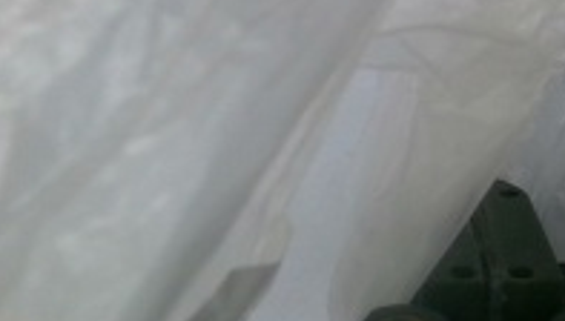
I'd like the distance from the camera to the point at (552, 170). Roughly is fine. approximately 10 centimetres
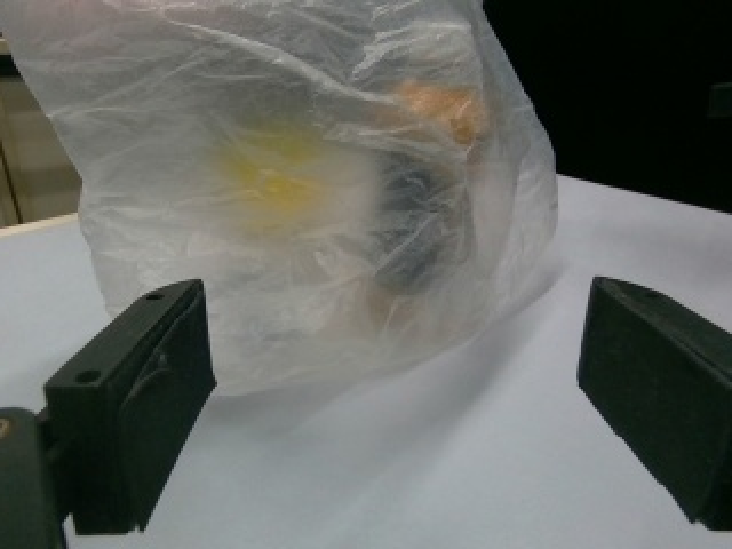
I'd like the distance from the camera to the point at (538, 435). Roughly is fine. approximately 23 centimetres
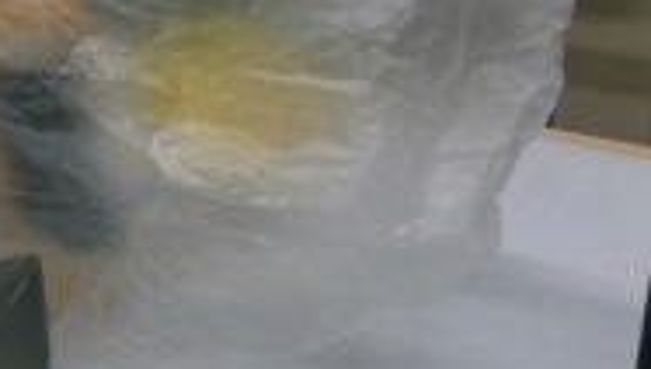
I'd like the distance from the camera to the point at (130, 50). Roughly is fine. approximately 24 centimetres
